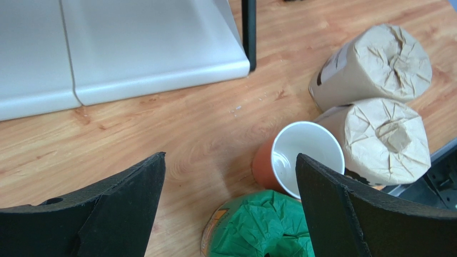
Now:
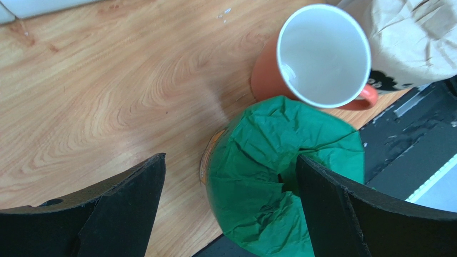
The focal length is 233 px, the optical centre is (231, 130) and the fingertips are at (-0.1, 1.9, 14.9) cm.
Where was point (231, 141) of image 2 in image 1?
[230, 223]
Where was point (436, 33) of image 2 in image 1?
[396, 147]
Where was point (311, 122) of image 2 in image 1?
[294, 213]
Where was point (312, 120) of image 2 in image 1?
[295, 211]
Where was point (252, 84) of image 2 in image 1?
[253, 168]
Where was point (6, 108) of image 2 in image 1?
[56, 171]
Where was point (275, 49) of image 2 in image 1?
[270, 148]
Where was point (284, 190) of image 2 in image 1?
out of view
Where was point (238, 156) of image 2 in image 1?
[234, 236]
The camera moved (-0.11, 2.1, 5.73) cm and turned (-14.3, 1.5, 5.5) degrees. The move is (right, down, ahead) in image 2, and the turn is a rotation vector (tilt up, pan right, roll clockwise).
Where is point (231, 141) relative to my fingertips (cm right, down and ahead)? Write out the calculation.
In image 1: (230, 223)
Lens distortion: small
With the camera's turn undone = (230, 223) rotated by (14.3, -1.5, -5.5) degrees = (230, 161)
Disparity in y = 161 - 141 = 20 px
Pixels from centre = 161 - 130 = 31 px
Depth = (focal length · move down - pixels from centre · move ahead) / disparity = (233 · 2.1 - 31 · 5.73) / 20 = (489.3 - 177.63) / 20 = 311.67 / 20 = 15.6 cm
Right of the camera = (x - centre x) · depth / focal length = (231 - 231) · 15.6 / 233 = 0.0 cm
Down from the camera = (y - centre y) · depth / focal length = (141 - 130) · 15.6 / 233 = 0.7 cm
From the fingertips = (right, down, depth) - fingertips = (0.0, 0.7, 15.6) - (-0.1, 1.9, 14.9) = (0.1, -1.2, 0.7) cm
Between the fingers? maybe
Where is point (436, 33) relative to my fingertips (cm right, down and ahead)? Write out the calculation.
In image 1: (396, 147)
Lens distortion: small
With the camera's turn undone = (396, 147) rotated by (14.3, -1.5, -5.5) degrees = (388, 73)
Disparity in x = 388 - 436 = -48 px
Pixels from centre = 388 - 231 = 157 px
Depth = (focal length · move right - pixels from centre · move ahead) / disparity = (233 · (-0.11) - 157 · 5.73) / (-48) = (-25.63 - 899.61) / (-48) = -925.24 / (-48) = 19.3 cm
Right of the camera ≈ 17.2 cm
Down from the camera ≈ -8.2 cm
From the fingertips = (right, down, depth) - fingertips = (17.2, -8.2, 19.3) - (-0.1, 1.9, 14.9) = (17.3, -10.1, 4.4) cm
Between the fingers? no
